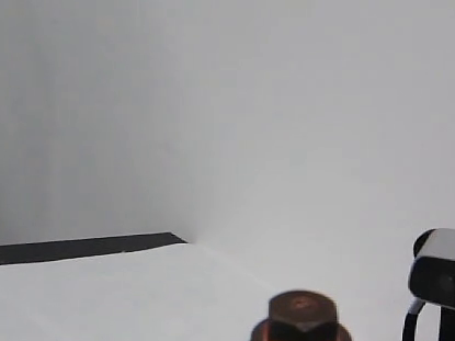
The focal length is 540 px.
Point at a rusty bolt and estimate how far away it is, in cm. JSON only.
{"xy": [303, 317], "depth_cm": 10.7}
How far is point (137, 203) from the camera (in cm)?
98.8
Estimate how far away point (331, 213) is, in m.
0.794
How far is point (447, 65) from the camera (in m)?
0.684
